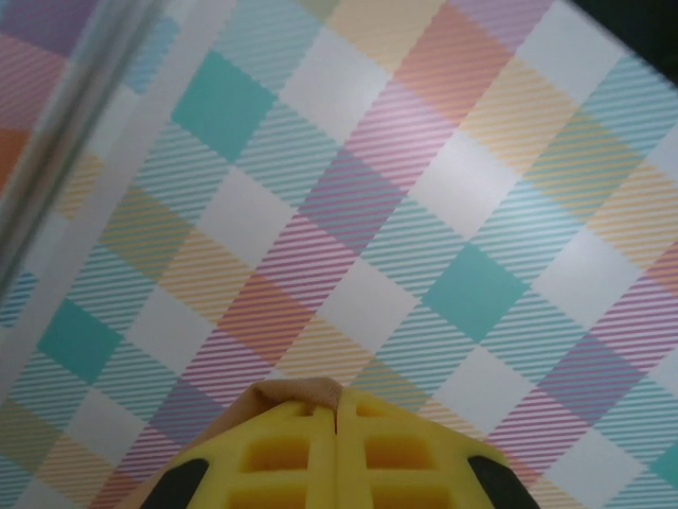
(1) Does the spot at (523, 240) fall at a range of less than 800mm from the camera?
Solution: yes
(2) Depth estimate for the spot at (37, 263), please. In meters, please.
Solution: 0.508m
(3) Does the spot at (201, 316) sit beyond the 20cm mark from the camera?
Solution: yes
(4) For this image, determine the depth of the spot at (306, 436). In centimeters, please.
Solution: 7.0cm
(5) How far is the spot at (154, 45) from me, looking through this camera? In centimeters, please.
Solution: 44.0cm
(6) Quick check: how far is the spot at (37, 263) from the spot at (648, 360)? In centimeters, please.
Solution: 73.4cm
